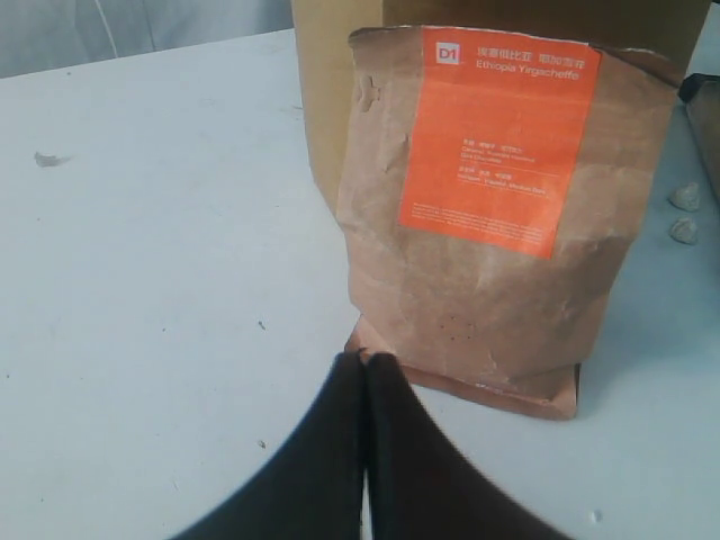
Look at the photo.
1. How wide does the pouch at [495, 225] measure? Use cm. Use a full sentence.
Side to side, the width of the pouch at [495, 225] is about 13.5 cm.
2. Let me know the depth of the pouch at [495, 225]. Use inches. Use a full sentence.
The range from the camera to the pouch at [495, 225] is 9.8 in.
